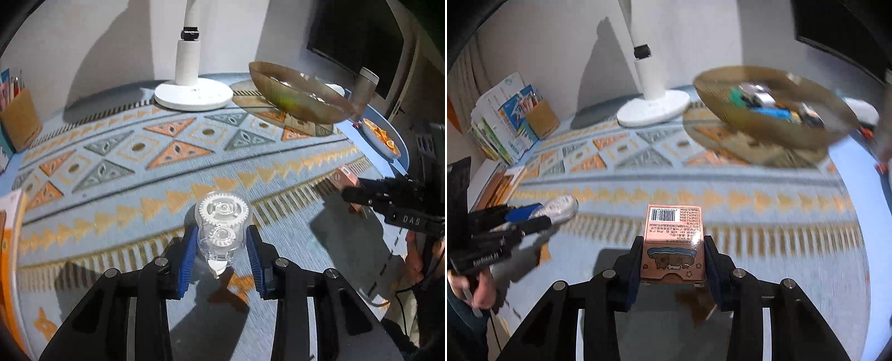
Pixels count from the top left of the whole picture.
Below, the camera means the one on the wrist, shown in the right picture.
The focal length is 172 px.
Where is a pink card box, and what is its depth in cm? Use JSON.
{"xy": [673, 245], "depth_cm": 10.5}
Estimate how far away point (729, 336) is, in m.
0.091
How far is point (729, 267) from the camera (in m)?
0.081
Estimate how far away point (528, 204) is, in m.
0.239
